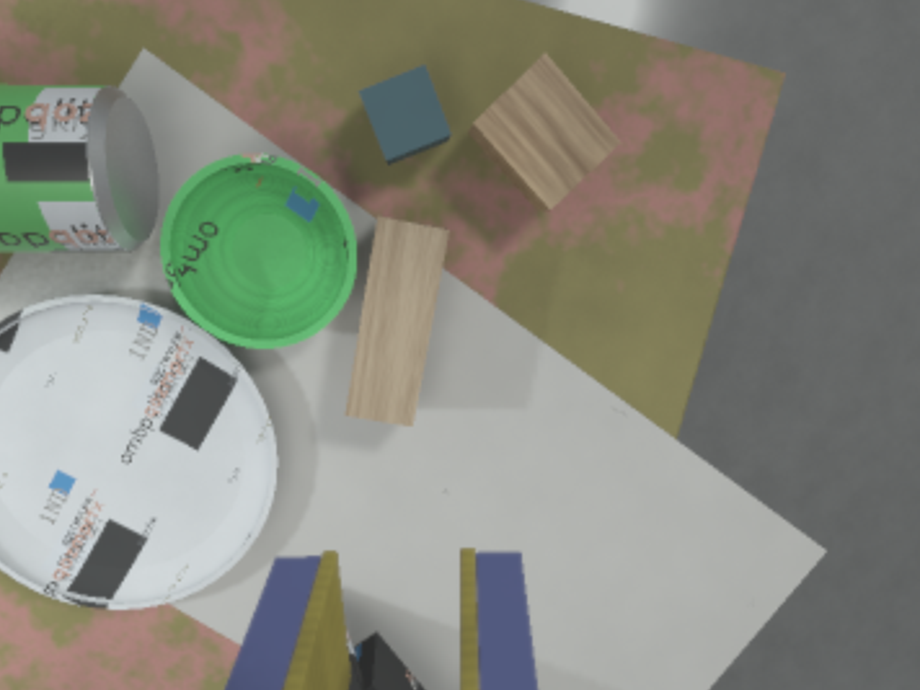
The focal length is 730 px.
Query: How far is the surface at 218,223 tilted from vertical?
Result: About 52°
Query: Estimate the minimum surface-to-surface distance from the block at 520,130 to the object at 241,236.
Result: About 2.6 inches
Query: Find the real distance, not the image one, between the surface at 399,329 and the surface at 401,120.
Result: About 3.5 inches
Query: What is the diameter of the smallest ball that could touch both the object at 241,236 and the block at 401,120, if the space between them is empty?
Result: About 1.0 inches
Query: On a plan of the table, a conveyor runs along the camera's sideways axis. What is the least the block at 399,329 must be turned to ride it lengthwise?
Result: About 79°
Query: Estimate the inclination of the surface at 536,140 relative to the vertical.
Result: About 90°
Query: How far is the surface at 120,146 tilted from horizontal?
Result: About 90°
